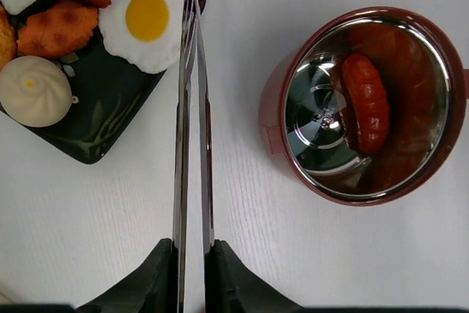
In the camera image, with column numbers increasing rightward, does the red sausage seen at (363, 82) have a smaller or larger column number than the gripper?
larger
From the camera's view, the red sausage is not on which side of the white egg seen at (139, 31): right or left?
left
